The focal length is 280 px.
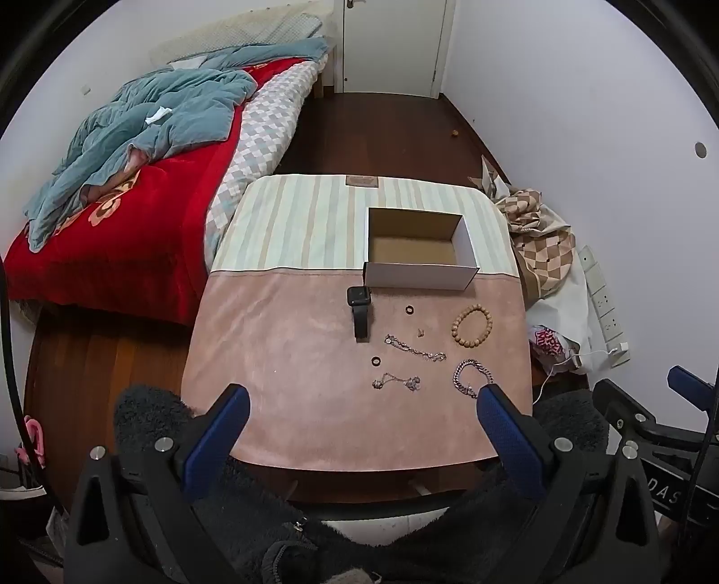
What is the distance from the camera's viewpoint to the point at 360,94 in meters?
1.904

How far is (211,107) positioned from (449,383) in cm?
96.5

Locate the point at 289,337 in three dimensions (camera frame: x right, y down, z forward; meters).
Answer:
(-0.112, 0.049, 0.415)

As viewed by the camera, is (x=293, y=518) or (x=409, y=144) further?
(x=409, y=144)

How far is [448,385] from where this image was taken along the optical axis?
0.390m

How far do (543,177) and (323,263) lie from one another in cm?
112.4

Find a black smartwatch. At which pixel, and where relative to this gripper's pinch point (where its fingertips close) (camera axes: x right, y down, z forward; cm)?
[360,310], offset (-0.2, -2.7, 26.4)

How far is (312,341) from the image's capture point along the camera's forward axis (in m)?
0.414

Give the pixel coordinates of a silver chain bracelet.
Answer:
(470,382)

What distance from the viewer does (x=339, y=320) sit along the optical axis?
43.2 cm

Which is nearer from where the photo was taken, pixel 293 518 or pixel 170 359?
pixel 293 518

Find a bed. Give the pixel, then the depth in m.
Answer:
[135, 216], 0.460 m

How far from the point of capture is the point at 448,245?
0.513 meters

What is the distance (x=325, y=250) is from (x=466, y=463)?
0.430 meters

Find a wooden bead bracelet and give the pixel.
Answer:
(472, 324)

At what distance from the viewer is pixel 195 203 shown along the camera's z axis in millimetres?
474

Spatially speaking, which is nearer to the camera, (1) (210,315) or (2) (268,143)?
(1) (210,315)

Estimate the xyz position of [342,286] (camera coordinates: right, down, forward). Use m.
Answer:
(-0.032, -0.031, 0.461)

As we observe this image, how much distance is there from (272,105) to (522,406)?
114.3cm

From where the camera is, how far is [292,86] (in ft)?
3.041

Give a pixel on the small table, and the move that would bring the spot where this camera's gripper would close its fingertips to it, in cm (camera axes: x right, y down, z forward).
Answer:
(292, 382), offset (-10.0, 7.8, 25.2)

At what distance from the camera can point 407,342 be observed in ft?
1.377

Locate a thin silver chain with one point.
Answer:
(416,348)
